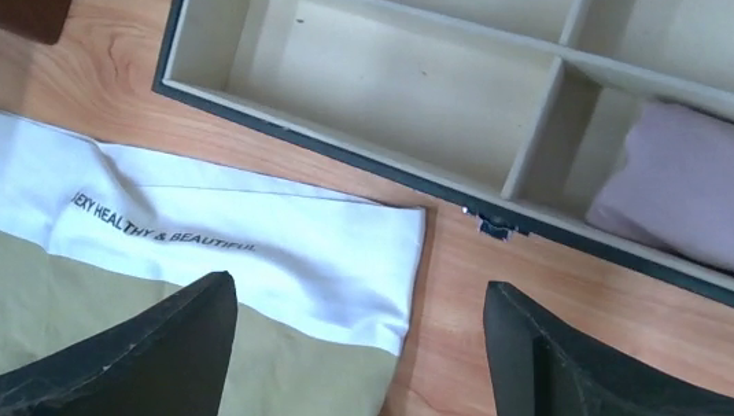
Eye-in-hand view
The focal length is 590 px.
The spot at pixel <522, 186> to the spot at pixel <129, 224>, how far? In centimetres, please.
22.5 cm
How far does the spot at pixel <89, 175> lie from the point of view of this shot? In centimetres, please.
34.9 cm
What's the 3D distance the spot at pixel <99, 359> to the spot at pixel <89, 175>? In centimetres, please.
28.5 cm
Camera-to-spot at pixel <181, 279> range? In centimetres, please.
33.1 cm
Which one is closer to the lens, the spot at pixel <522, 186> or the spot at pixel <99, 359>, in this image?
the spot at pixel <99, 359>
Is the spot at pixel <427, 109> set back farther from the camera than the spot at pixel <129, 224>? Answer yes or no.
no
